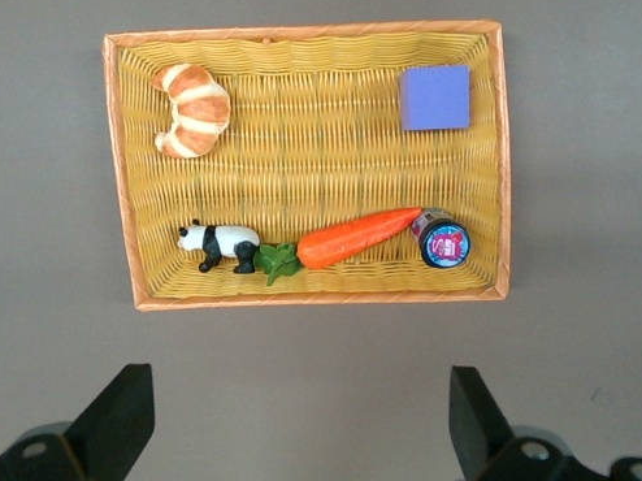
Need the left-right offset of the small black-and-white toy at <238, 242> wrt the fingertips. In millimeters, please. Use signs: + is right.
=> -94
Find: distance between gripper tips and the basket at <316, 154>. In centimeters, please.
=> 42
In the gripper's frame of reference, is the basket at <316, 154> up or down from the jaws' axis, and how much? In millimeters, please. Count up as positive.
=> 85
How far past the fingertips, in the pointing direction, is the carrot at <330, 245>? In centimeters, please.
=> 39
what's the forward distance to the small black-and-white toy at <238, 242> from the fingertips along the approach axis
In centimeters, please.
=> 39
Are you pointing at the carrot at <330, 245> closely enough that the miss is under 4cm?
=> yes
